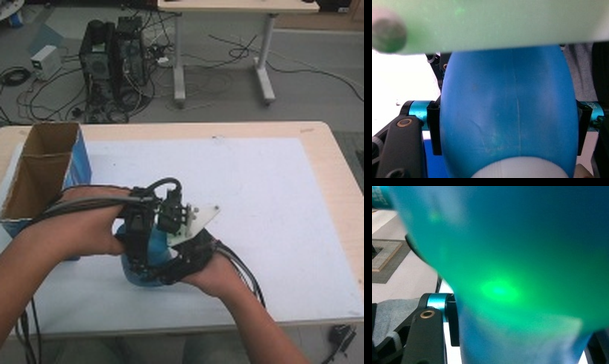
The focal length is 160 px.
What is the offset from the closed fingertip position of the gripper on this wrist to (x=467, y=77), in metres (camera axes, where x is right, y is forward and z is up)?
(-0.017, -0.047, 0.012)

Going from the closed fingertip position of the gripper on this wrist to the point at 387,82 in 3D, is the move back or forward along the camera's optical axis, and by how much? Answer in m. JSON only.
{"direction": "forward", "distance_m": 0.148}

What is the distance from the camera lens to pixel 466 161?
0.201 ft

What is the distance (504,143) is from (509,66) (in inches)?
1.18

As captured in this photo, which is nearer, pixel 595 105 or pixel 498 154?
pixel 498 154

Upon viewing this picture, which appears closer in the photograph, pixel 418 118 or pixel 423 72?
pixel 418 118

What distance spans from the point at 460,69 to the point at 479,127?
26 mm

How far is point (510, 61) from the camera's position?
0.218ft

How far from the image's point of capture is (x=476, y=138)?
6.1 centimetres

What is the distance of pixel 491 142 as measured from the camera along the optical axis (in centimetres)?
6.0

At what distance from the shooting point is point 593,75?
0.365 m

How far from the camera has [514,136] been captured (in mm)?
60

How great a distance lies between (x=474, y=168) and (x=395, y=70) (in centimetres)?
25.0

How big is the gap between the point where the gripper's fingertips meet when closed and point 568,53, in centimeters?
33.7

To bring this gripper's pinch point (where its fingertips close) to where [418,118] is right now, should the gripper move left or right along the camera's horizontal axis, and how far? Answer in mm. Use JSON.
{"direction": "left", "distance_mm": 42}

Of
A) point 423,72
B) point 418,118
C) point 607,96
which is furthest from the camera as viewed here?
point 607,96

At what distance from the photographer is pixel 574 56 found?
1.234ft

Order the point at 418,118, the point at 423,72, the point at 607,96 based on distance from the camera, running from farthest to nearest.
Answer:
the point at 607,96 → the point at 423,72 → the point at 418,118

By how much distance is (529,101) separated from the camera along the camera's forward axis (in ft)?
0.205

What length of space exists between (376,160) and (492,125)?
0.047 m

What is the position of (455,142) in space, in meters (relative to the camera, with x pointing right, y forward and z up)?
(-0.014, 0.064, -0.021)

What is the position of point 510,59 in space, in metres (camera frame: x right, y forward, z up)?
(0.008, 0.067, 0.012)

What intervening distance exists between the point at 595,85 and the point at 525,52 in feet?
1.244

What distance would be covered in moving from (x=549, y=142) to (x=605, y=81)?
14.88 inches

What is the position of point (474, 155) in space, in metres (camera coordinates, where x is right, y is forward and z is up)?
(-0.006, 0.060, -0.025)

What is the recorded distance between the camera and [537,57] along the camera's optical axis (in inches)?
2.65

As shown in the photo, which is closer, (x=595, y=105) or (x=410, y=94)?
(x=595, y=105)
